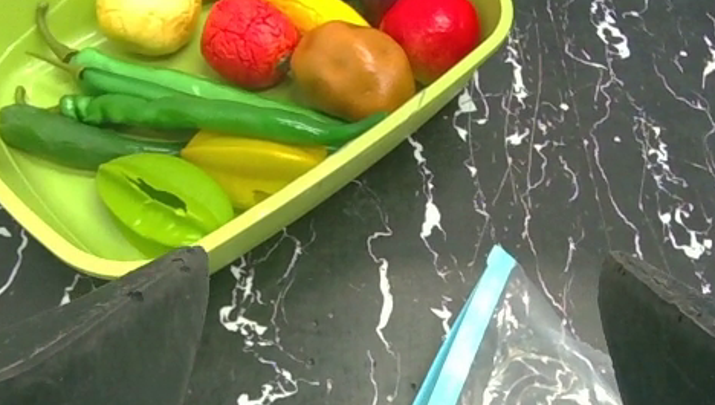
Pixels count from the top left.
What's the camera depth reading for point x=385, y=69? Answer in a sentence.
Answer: The estimated depth of point x=385, y=69 from the camera is 0.444 m.
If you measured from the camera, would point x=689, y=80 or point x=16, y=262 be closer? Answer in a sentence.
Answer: In the comparison between point x=689, y=80 and point x=16, y=262, the closer to the camera is point x=16, y=262.
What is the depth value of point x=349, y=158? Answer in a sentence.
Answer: Point x=349, y=158 lies at roughly 0.389 m from the camera.
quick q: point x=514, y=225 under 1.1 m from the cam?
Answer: Yes.
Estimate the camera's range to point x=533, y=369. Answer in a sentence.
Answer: Along the camera's viewing axis, point x=533, y=369 is 0.411 m out.
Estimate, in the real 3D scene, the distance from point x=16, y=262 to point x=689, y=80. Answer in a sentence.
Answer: The actual distance between point x=16, y=262 and point x=689, y=80 is close to 0.532 m.
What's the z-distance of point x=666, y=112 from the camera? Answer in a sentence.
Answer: The range from the camera to point x=666, y=112 is 0.522 m.
